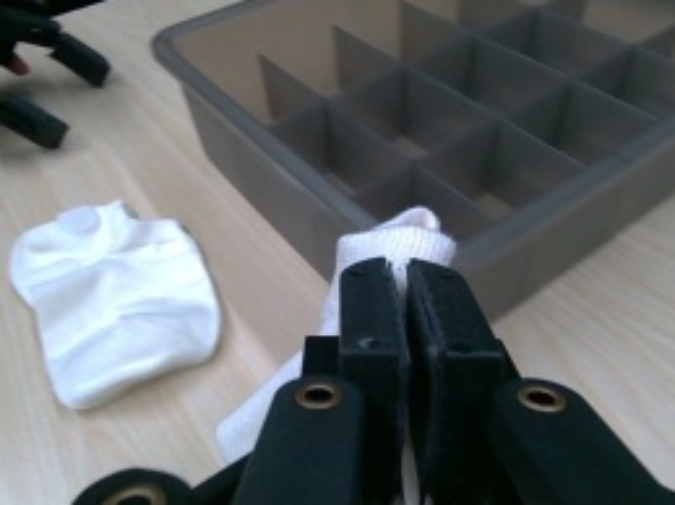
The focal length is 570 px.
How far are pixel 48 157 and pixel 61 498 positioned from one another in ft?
0.800

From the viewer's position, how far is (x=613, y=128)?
0.308 metres

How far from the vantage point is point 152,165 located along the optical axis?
0.368m

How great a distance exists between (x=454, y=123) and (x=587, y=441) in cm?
28.4

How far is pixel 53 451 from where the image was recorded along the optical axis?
0.235m

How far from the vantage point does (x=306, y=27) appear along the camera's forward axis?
0.369 meters

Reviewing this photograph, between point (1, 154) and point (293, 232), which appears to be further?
point (1, 154)

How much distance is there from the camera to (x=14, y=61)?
424mm

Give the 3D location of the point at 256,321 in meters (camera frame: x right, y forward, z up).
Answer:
(-0.039, 0.275, -0.034)

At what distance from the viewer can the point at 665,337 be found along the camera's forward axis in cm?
25.5

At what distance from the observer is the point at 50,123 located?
0.367 metres

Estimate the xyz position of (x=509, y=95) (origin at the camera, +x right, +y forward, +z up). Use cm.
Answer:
(10.9, 35.9, 10.0)

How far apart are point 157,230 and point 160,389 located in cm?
9.5

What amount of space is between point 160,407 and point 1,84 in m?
0.352

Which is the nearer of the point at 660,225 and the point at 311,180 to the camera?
the point at 311,180

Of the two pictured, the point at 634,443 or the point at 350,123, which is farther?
the point at 350,123

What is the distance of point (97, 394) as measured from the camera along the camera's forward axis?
0.784 feet

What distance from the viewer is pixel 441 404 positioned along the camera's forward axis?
2.86 inches

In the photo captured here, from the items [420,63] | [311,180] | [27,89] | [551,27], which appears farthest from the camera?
[27,89]

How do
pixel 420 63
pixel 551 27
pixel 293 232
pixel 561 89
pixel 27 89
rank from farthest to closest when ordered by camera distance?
pixel 27 89, pixel 551 27, pixel 420 63, pixel 561 89, pixel 293 232

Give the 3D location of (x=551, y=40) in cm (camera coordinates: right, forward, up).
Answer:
(14.5, 38.5, 14.4)

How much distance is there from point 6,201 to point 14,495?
19.8cm

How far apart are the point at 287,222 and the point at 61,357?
12.3 centimetres
